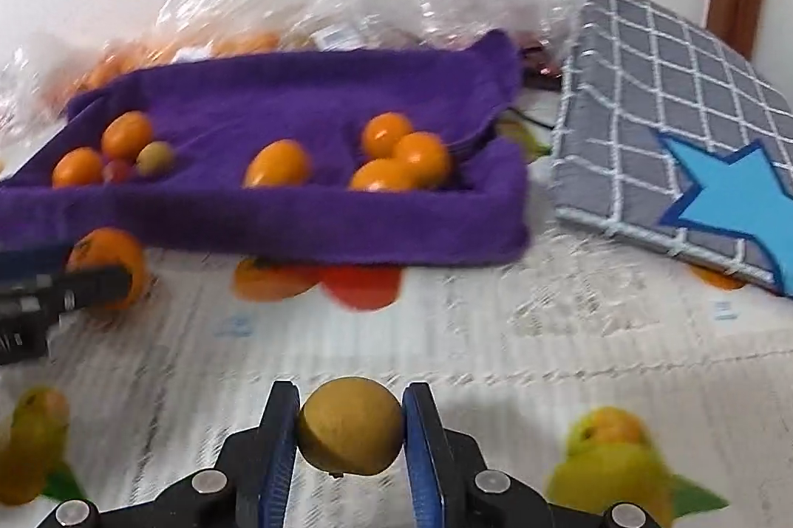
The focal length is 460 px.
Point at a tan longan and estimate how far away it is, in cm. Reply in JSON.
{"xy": [349, 426], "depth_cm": 10.4}
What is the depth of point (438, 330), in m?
0.192
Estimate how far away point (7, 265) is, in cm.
18.3
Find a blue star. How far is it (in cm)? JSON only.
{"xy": [704, 148], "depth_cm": 24.0}
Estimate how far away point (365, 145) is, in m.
0.270
